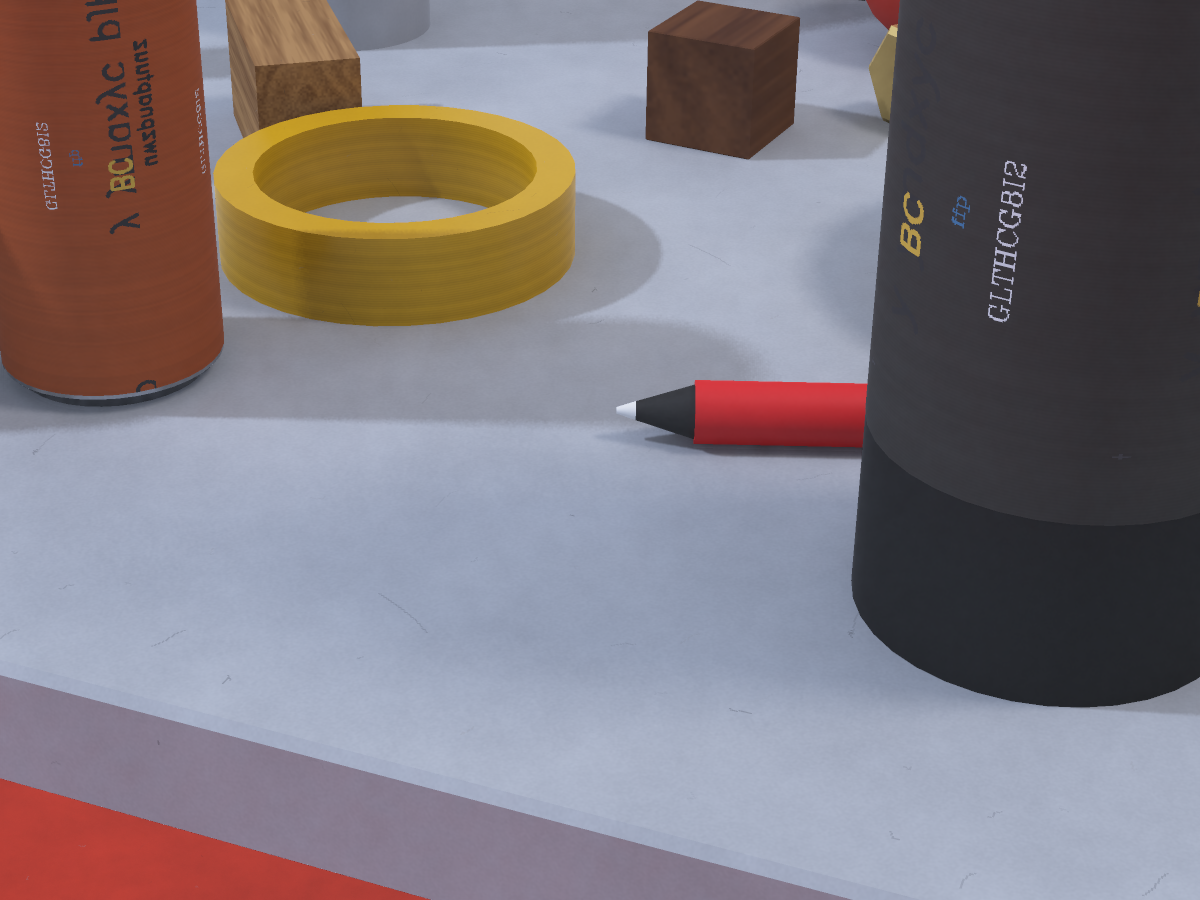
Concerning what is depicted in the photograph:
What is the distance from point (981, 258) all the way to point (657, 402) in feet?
0.43

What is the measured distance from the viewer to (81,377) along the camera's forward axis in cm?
48.5

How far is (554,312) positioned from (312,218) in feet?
0.22

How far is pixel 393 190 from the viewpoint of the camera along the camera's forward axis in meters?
0.61

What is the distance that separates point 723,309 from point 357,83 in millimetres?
136

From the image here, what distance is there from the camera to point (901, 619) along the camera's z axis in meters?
0.40

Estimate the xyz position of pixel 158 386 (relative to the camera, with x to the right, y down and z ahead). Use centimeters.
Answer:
(-10.3, -1.5, 49.1)

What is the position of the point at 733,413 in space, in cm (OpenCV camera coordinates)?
(3.0, -0.8, 47.2)

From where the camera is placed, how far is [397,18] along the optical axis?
72.3 centimetres

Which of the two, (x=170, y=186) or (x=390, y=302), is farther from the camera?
(x=390, y=302)

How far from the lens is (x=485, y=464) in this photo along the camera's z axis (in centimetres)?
47.2

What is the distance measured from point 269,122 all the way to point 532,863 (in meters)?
0.29

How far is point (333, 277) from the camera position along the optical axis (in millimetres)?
528

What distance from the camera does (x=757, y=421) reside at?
472mm

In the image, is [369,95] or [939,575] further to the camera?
[369,95]

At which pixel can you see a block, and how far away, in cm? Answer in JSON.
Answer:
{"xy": [721, 78], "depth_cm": 62.9}

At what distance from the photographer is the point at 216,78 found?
0.69 m
